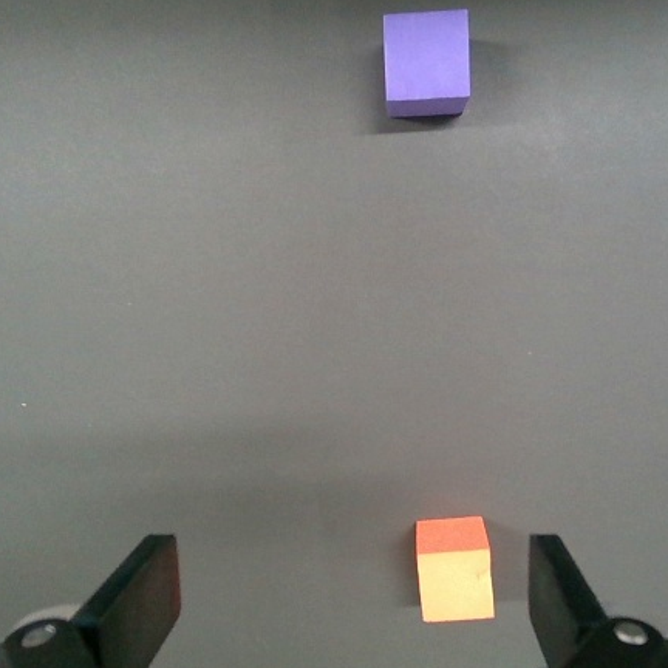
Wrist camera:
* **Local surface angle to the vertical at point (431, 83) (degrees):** 88 deg
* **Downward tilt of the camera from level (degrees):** 79 deg
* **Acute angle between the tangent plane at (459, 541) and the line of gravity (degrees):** 3 deg
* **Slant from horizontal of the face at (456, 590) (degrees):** 0 deg
